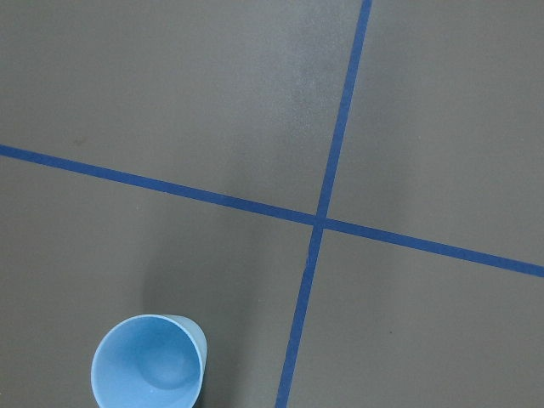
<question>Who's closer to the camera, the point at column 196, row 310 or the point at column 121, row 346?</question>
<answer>the point at column 121, row 346</answer>
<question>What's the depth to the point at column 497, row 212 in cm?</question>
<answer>38 centimetres</answer>
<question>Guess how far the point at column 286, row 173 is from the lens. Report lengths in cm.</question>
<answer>38 centimetres</answer>
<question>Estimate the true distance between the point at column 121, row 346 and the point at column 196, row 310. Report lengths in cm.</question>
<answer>7 centimetres</answer>
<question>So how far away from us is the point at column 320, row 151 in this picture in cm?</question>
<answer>39 centimetres</answer>
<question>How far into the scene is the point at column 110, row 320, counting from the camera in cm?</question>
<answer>36 centimetres</answer>
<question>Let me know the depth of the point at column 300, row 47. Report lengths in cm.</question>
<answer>40 centimetres</answer>
